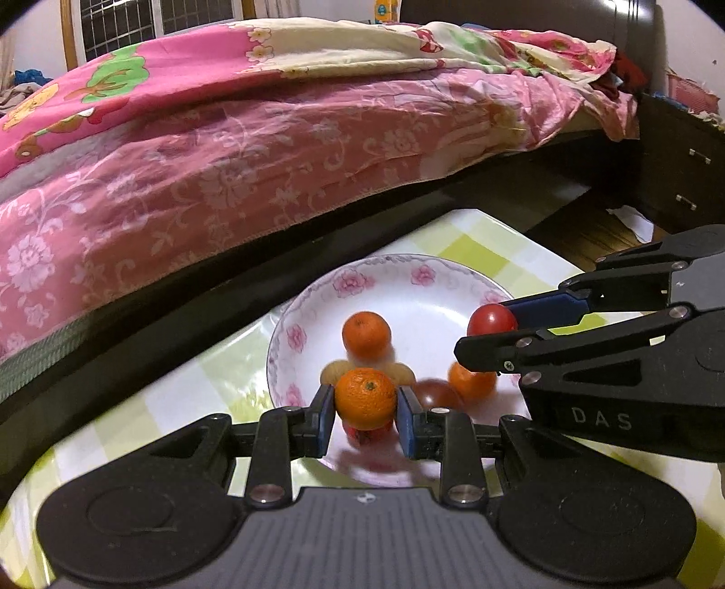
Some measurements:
**need distance the bowl near (290, 317) to the orange near (365, 398)**
About 11.6 centimetres.

**Does the orange near (365, 398) appear deeper in the image than point (303, 471)? (Y/N)**
N

**What's the camera depth reading for point (186, 378)?**
It's about 23.0 centimetres away.

